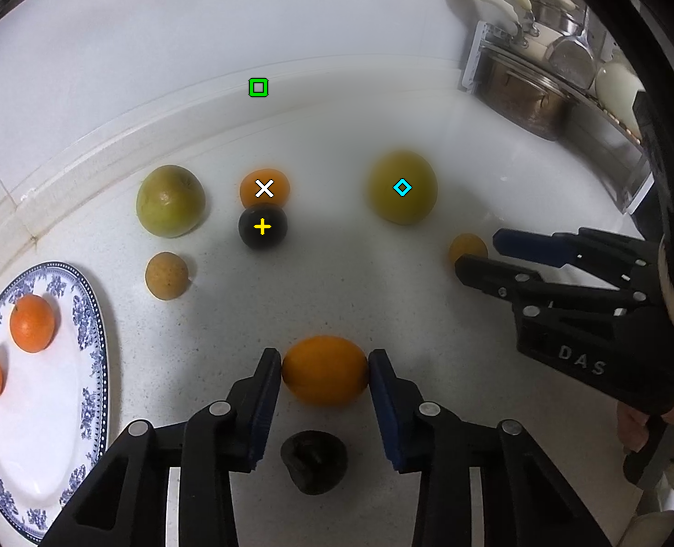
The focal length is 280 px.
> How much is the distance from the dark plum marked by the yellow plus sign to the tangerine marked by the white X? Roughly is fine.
About 32 mm.
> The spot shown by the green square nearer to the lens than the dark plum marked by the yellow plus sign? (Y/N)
N.
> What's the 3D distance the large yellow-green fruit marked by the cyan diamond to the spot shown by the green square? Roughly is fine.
About 209 mm.
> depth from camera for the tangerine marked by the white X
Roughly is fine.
About 173 mm.
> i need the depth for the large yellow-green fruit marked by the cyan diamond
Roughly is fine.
About 165 mm.
